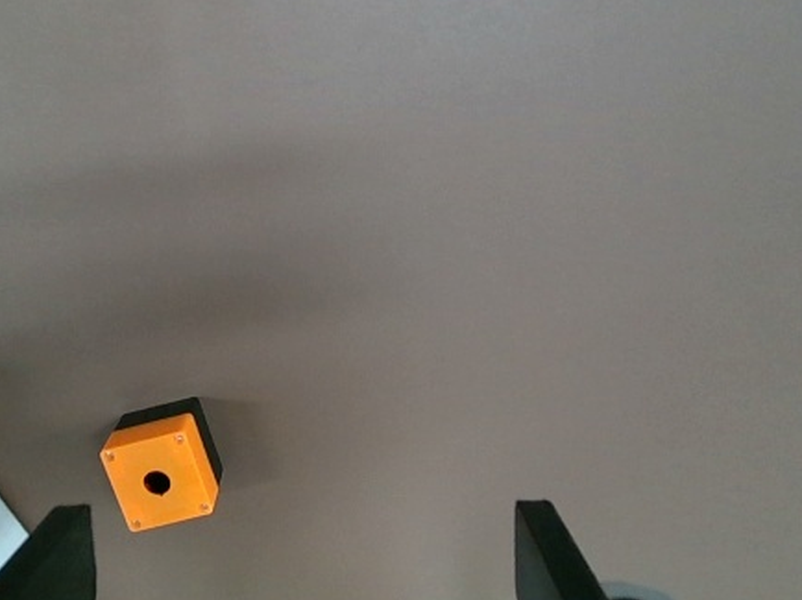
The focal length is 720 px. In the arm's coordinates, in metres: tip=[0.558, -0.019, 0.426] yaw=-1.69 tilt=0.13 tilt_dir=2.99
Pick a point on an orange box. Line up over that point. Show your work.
Orange box: pixel (159, 460)
Where the gripper would land: (335, 199)
Offset right in the image ~ -0.142 m
Offset up in the image ~ -0.199 m
Image right, in the arm's axes = (cos(yaw), sin(yaw)) = (cos(-1.69), sin(-1.69)) = (-0.119, -0.993)
Image up, in the arm's axes = (-sin(yaw), cos(yaw)) = (0.993, -0.119)
Move = offset right * image right + offset up * image up = -0.142 * (-0.119, -0.993) + (-0.199) * (0.993, -0.119) = (-0.181, 0.165) m
Goal = tip + move = (0.558, -0.019) + (-0.181, 0.165) = (0.377, 0.146) m
Distance to move = sqrt((-0.181)**2 + 0.165**2) = 0.245 m
Already lined up (within 0.02 m)? 0.245 >= 0.02, so no
